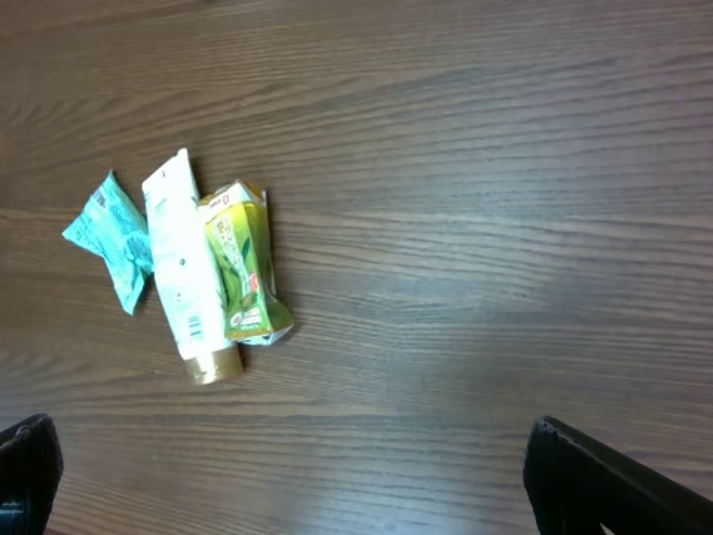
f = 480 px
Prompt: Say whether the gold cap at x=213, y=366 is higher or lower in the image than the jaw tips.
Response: Higher

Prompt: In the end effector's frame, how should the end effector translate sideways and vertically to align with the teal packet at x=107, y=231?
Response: Left: 18.2 cm, down: 9.5 cm

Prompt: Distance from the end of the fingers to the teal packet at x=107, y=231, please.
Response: About 42.5 cm

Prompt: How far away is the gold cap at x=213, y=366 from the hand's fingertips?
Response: About 32.4 cm

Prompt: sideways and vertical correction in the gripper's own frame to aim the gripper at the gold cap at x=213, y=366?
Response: Left: 6.7 cm, down: 17.6 cm

